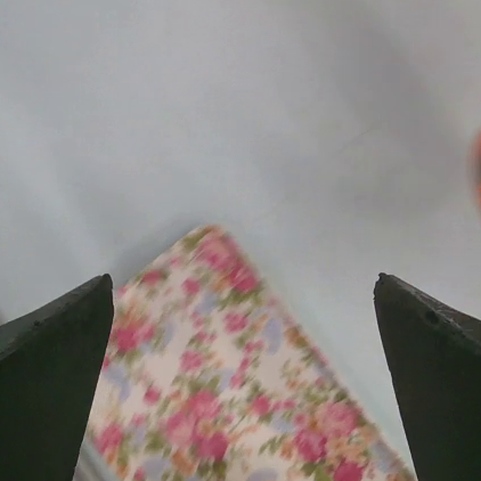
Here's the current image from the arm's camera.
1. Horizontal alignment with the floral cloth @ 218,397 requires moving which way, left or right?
Confirmed: left.
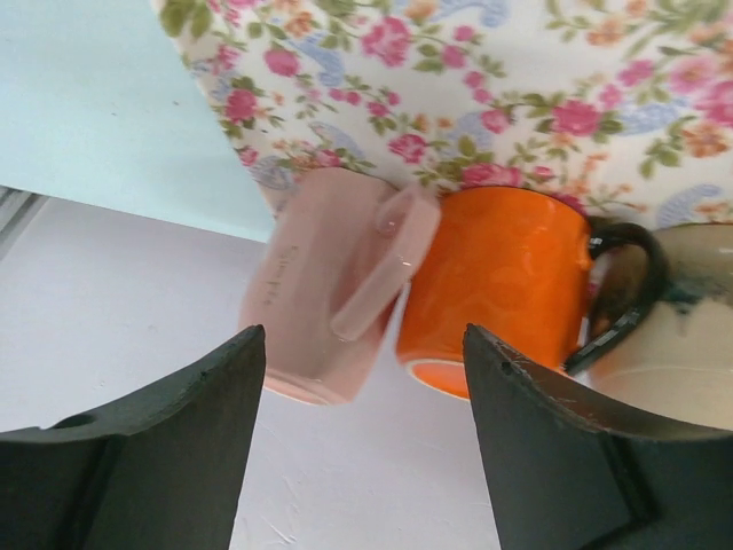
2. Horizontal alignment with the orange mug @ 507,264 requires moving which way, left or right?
Confirmed: right.
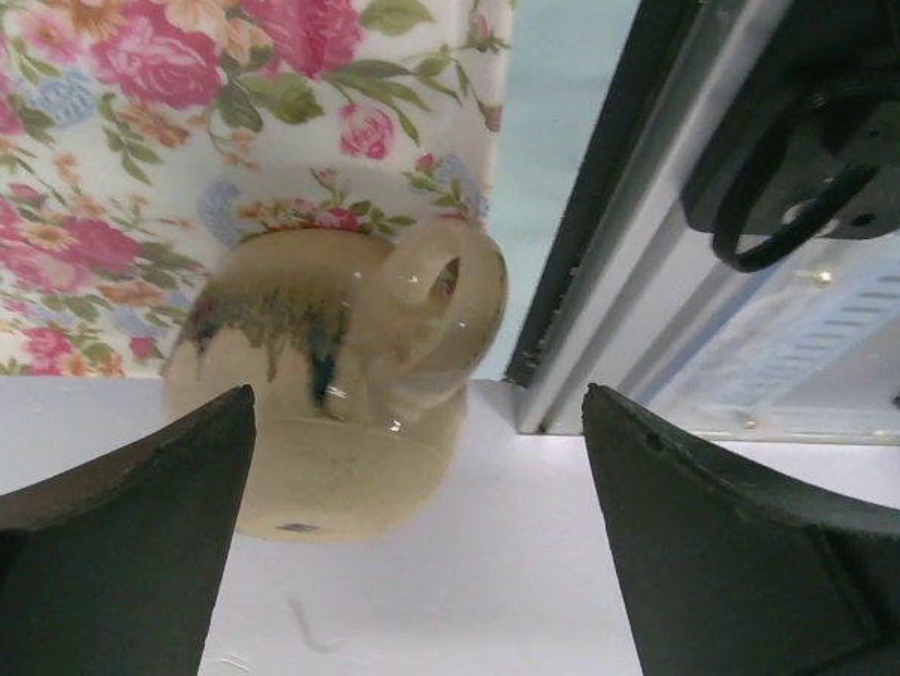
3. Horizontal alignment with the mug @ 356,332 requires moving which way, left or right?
Confirmed: left.
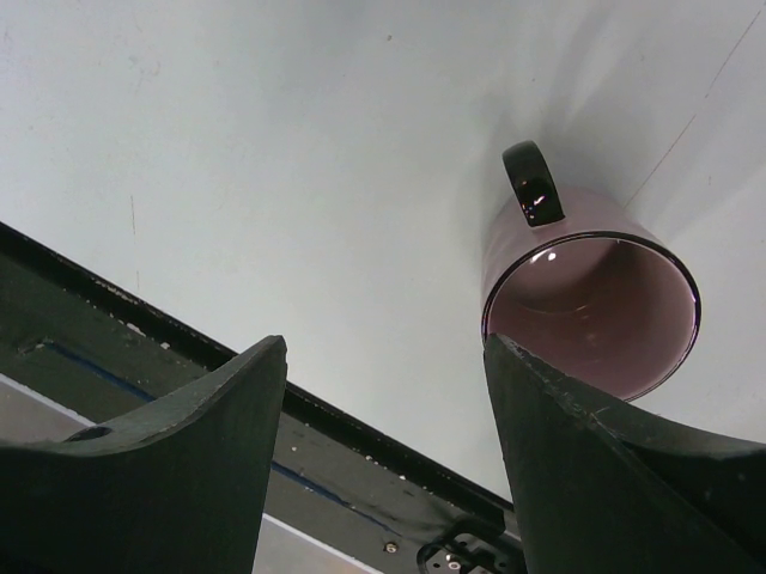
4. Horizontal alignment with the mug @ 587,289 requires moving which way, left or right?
Confirmed: right.
